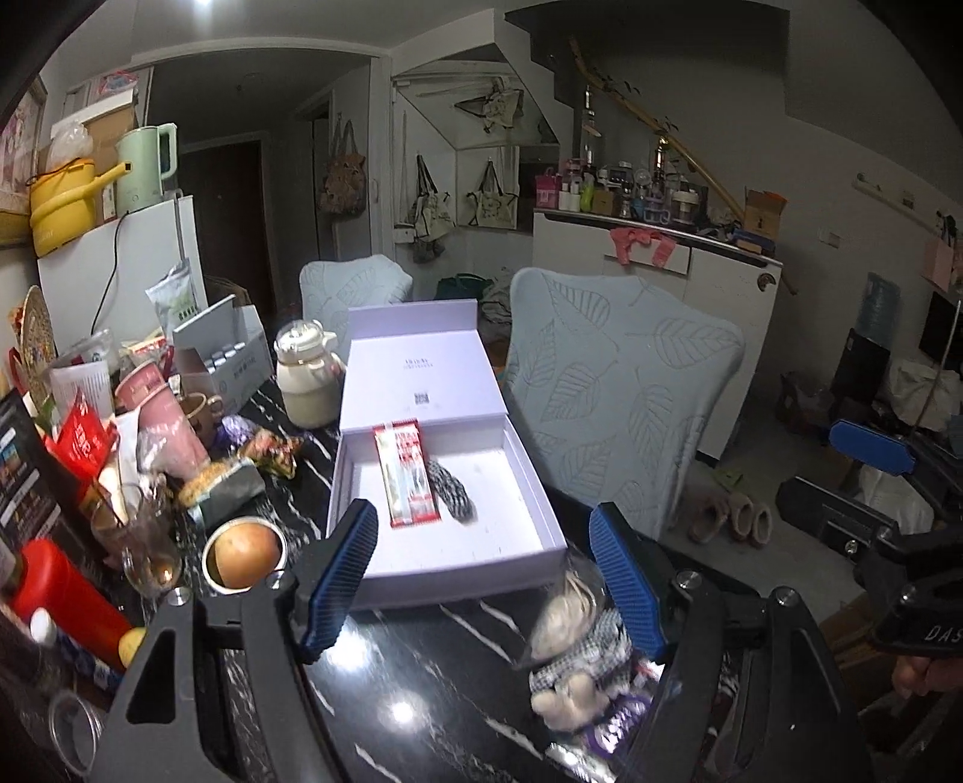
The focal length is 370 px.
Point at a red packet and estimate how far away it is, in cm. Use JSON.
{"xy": [405, 475], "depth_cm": 42.8}
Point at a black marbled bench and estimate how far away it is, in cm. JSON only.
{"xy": [433, 674], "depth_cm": 25.6}
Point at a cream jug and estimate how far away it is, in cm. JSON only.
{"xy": [307, 374], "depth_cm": 49.4}
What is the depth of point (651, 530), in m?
0.586
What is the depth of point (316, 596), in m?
0.067
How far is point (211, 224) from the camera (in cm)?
253.6
